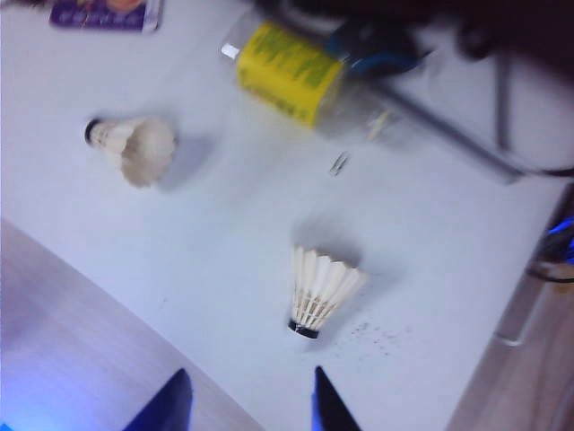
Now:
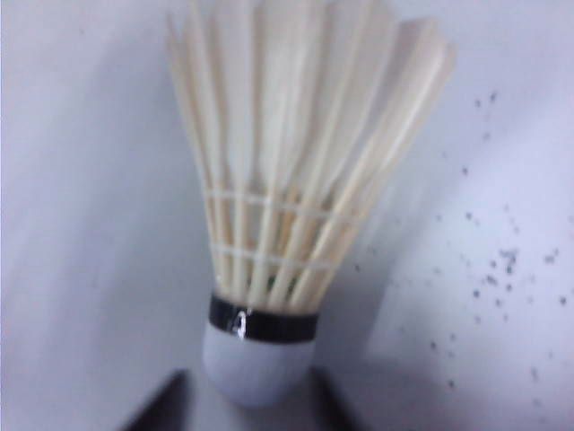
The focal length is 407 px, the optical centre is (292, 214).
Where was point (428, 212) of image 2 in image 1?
[348, 305]
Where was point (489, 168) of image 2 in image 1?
[370, 297]
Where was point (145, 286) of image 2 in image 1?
[252, 300]
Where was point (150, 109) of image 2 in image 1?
[267, 237]
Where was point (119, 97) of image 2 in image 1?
[257, 228]
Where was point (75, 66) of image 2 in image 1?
[243, 209]
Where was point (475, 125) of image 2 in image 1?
[371, 282]
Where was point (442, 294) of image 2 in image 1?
[343, 331]
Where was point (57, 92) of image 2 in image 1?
[234, 217]
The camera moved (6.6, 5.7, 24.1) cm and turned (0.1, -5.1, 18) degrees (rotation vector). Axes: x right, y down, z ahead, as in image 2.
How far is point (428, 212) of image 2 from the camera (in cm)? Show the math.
Same point in image 1: (348, 305)
Lens distortion: small
Corrected for the turn = (348, 305) rotated by (-0.1, 5.1, -18) degrees = (411, 280)
Parallax in y = 280 − 212 = 68 px
Pixels from centre = 280 − 214 = 66 px
Depth = (focal length × move down − pixels from centre × move ahead) ÷ parallax = (407 × 5.7 − 66 × 24.1) ÷ 68 = (2319.9 − 1590.6) ÷ 68 = 729.3 ÷ 68 = 10.7 cm
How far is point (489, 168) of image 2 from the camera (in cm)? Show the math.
Same point in image 1: (370, 297)
Lens distortion: small
Corrected for the turn = (370, 297) rotated by (-0.1, 5.1, -18) degrees = (430, 265)
Parallax in y = 265 − 168 = 97 px
Pixels from centre = 265 − 214 = 51 px
Depth = (focal length × move down − pixels from centre × move ahead) ÷ parallax = (407 × 5.7 − 51 × 24.1) ÷ 97 = (2319.9 − 1229.1) ÷ 97 = 1090.8 ÷ 97 = 11.2 cm
